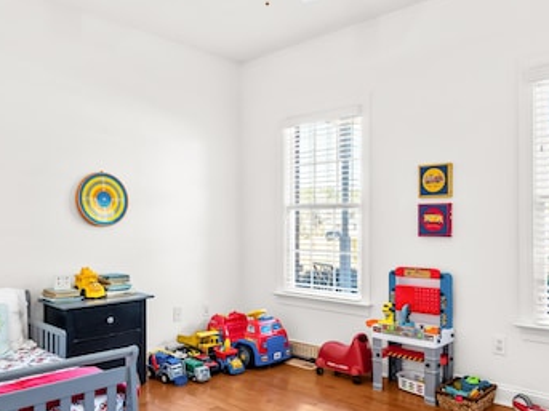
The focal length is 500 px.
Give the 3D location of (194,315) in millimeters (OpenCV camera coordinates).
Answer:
(-762, 1054, 4700)

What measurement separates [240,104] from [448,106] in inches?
87.6

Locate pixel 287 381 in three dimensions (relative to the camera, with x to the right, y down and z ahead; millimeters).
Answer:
(101, 1424, 3972)

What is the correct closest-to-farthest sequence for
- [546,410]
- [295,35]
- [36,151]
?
[546,410] < [36,151] < [295,35]

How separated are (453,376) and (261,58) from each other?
3.39 meters

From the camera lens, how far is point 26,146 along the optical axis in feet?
12.0

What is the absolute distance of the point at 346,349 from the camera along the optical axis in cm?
401

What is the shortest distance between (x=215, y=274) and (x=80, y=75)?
7.01ft

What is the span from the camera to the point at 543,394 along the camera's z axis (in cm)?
325

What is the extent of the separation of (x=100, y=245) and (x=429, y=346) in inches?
104

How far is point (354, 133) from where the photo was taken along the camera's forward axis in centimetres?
442

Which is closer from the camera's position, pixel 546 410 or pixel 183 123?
pixel 546 410

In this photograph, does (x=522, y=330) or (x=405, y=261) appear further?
(x=405, y=261)

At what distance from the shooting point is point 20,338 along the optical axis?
327 centimetres

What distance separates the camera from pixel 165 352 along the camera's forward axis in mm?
4185

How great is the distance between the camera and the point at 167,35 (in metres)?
4.54

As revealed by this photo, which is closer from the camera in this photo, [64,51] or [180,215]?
[64,51]

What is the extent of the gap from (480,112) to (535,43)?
1.69 ft

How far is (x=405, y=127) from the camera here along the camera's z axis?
4.02m

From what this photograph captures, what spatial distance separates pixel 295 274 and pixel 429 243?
1425 millimetres

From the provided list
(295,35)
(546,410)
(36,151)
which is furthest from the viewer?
(295,35)

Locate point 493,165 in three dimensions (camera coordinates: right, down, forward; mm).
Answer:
(1506, -265, 3551)

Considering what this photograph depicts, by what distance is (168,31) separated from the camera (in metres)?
4.43
